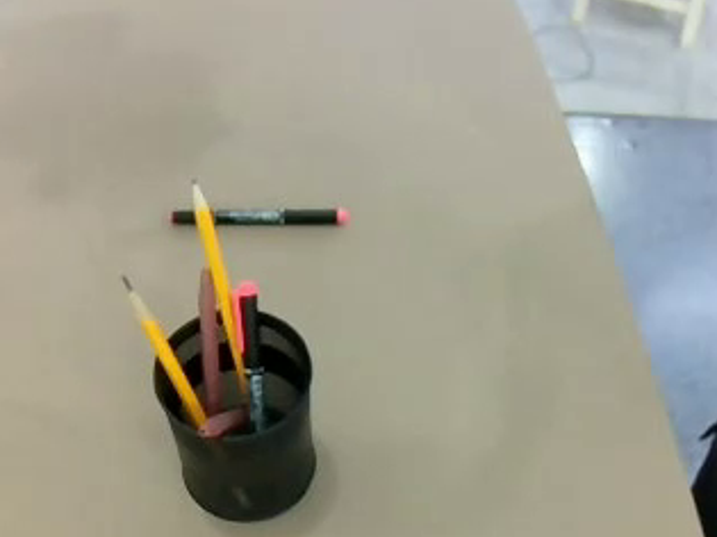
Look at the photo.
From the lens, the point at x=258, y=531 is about 462 mm away.
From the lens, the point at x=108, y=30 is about 821 mm away.
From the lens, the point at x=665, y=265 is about 1935 mm away.
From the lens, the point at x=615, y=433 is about 513 mm away.
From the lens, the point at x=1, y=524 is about 455 mm away.
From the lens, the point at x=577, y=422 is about 519 mm away.
